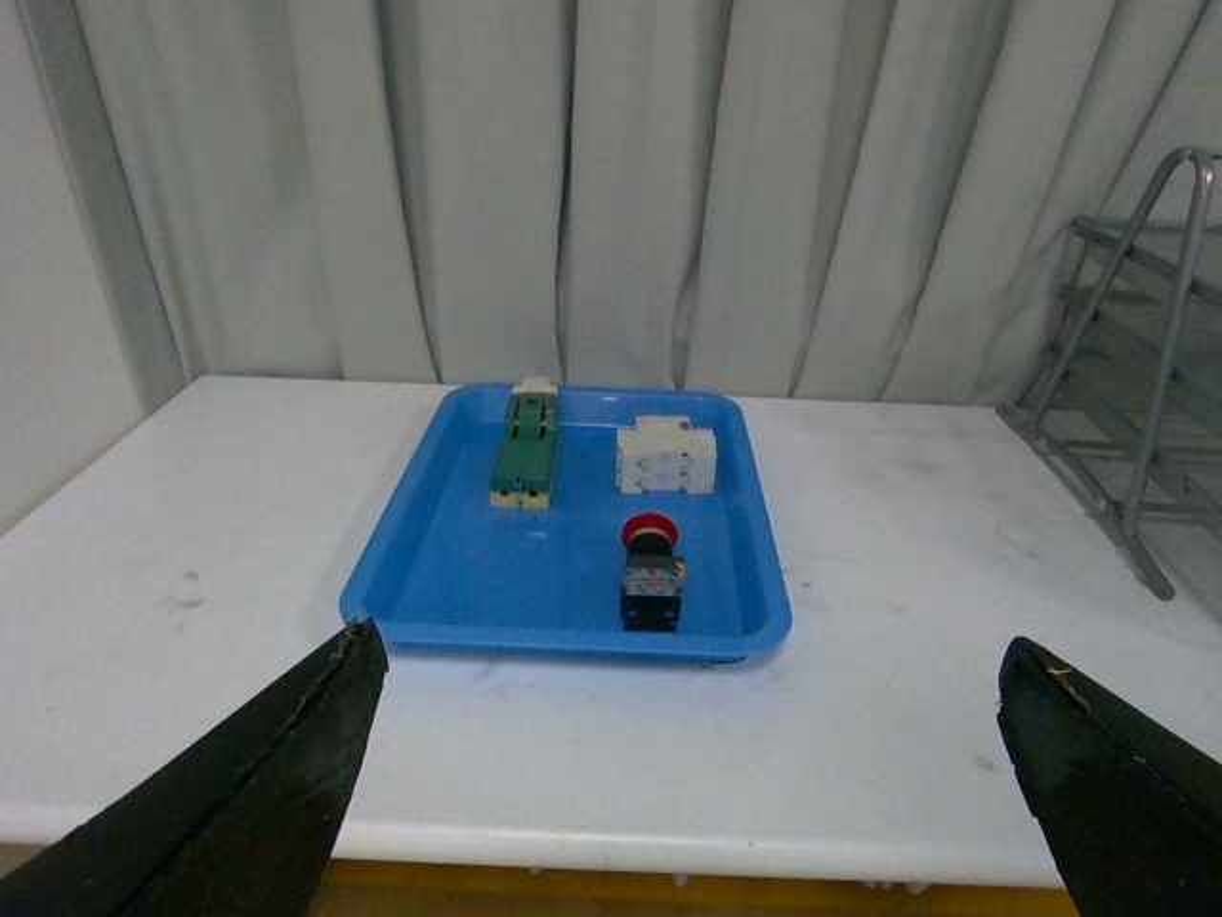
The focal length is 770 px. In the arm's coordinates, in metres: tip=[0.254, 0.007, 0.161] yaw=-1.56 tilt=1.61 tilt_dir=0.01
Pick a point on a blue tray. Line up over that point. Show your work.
Blue tray: pixel (480, 575)
Where the gripper would land: below the picture
Gap right in the picture ~ -0.085 m
Gap up in the picture ~ 0.340 m
Picture right, in the arm's axes = (cos(yaw), sin(yaw)) = (cos(-1.56), sin(-1.56)) = (0.011, -1.000)
Picture up, in the arm's axes = (-sin(yaw), cos(yaw)) = (1.000, 0.011)
Move = gap right * picture right + gap up * picture up = -0.085 * (0.011, -1.000) + 0.340 * (1.000, 0.011) = (0.339, 0.089) m
New position = tip + move = (0.254, 0.007) + (0.339, 0.089) = (0.593, 0.096) m
Length of the move = sqrt(0.339**2 + 0.089**2) = 0.350 m
Already lined up (within 0.02 m)? 0.350 >= 0.02, so no
